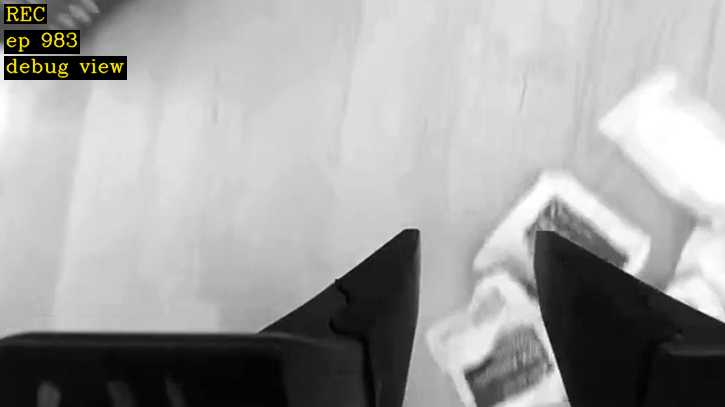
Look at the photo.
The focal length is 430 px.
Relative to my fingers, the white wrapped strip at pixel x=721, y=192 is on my right.
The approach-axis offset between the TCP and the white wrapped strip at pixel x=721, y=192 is 6.3 centimeters.
